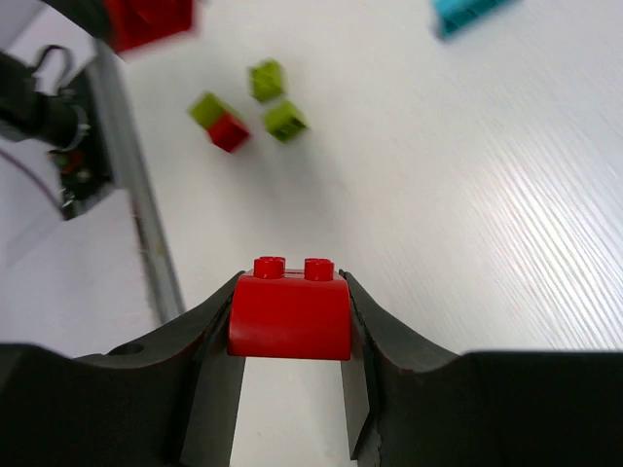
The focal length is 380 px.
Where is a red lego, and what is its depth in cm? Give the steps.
Location: (290, 313)
Endpoints: (231, 305), (349, 310)
Apparent size = √((349 - 231)² + (310 - 305)²) = 118 px
True size ≈ 3.2 cm
Distance from the camera = focal length × true size / apparent size = 380 × 3.2 / 118 = 10.3 cm
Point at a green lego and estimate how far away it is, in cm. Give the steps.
Location: (284, 122)
Endpoints: (270, 133), (298, 110)
Apparent size = √((298 - 270)² + (133 - 110)²) = 36 px
True size ≈ 3.5 cm
Distance from the camera = focal length × true size / apparent size = 380 × 3.5 / 36 = 36.9 cm
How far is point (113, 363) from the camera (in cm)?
5.9
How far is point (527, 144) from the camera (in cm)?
28.2
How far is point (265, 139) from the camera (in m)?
0.39
